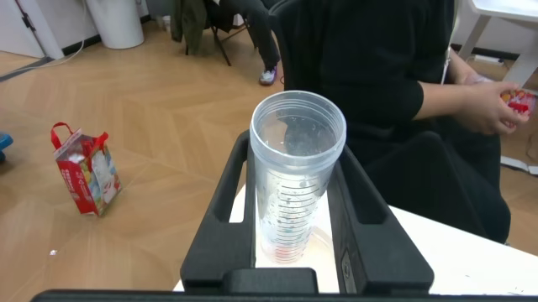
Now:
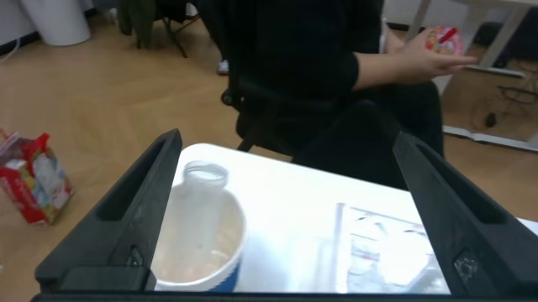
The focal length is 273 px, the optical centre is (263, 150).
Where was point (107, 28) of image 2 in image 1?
[158, 33]
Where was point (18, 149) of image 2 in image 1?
[79, 145]
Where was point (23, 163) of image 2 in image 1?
[83, 157]
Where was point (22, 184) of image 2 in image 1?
[81, 177]
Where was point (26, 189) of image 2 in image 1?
[84, 182]
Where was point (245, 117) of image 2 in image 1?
[297, 132]
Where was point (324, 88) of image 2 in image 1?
[386, 116]
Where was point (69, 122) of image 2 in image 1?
[120, 121]
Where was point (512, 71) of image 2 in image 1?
out of view
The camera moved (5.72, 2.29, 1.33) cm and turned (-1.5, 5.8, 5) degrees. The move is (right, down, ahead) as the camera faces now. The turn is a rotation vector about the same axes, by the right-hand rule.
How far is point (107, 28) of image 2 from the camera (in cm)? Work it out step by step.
In image 1: (158, 33)
Lens distortion: small
Corrected for the turn = (158, 33) rotated by (1.5, -5.8, -5) degrees = (112, 30)
Parallax in x = 112 - 107 = 5 px, too small to triangulate
Depth ~ 244.6 cm
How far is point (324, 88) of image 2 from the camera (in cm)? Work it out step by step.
In image 1: (386, 116)
Lens distortion: small
Corrected for the turn = (386, 116) rotated by (1.5, -5.8, -5) degrees = (351, 101)
Parallax in x = 351 - 324 = 27 px
Pixels from centre = 351 - 263 = 88 px
Depth = (focal length * move right - pixels from centre * move ahead) / parallax = (273 * 5.72 - 88 * 1.33) / 27 = (1561.56 - 117.04) / 27 = 1444.52 / 27 = 53.5 cm
